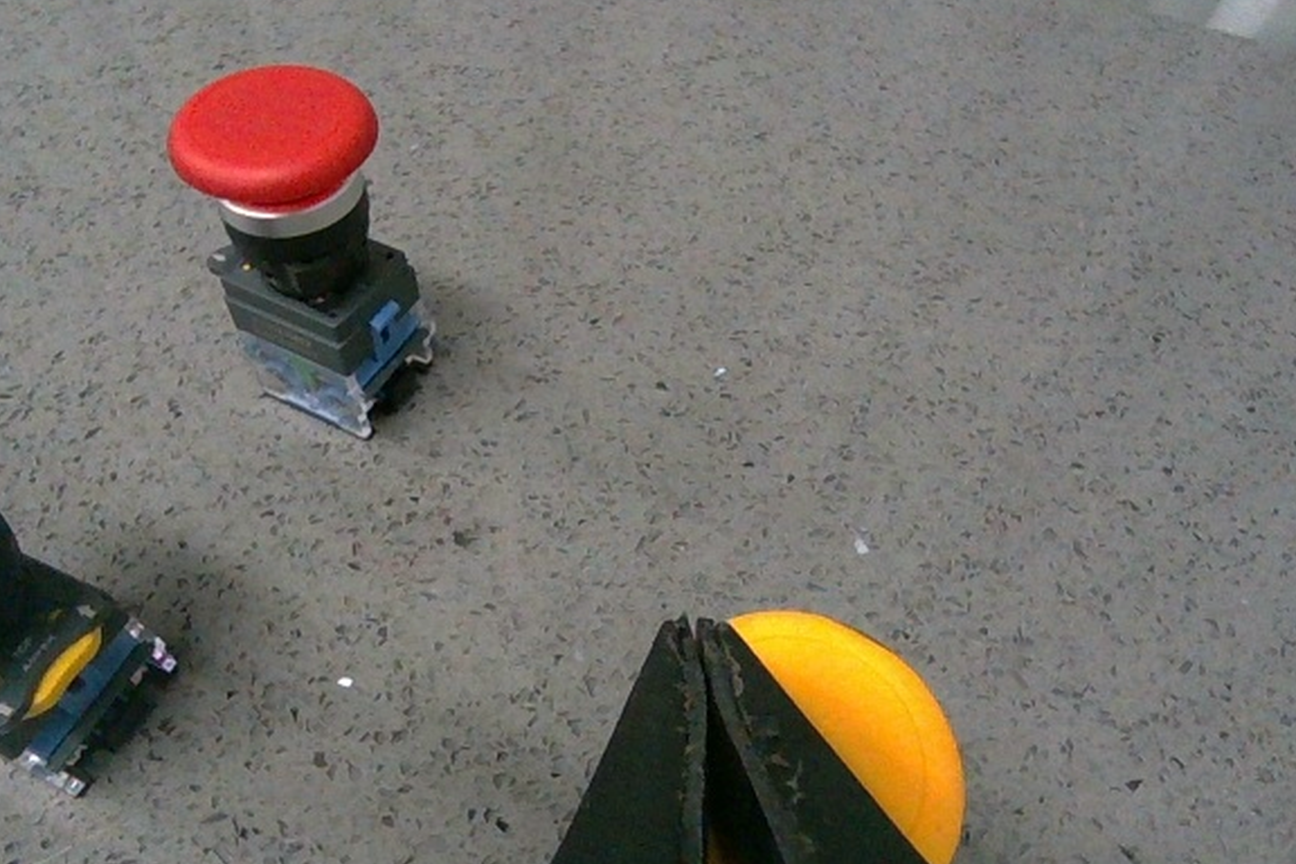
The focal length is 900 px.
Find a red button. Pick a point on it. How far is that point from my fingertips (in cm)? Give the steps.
Where the fingertips would meet: pixel (660, 650), depth: about 10.0 cm
Red button: pixel (271, 136), depth: about 16.4 cm
Forward = object depth - fingertip depth = 16.4 - 10.0 = 6.4 cm
Right of the fingertips: about -6.6 cm
Down from the fingertips: about -8.0 cm
Distance = sqrt(forward^2 + right^2 + down^2) = sqrt(6.4^2 + (-6.6)^2 + (-8.0)^2) = 12.2 cm
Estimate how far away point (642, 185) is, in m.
0.283
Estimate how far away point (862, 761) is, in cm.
10.2
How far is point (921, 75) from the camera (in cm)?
32.5
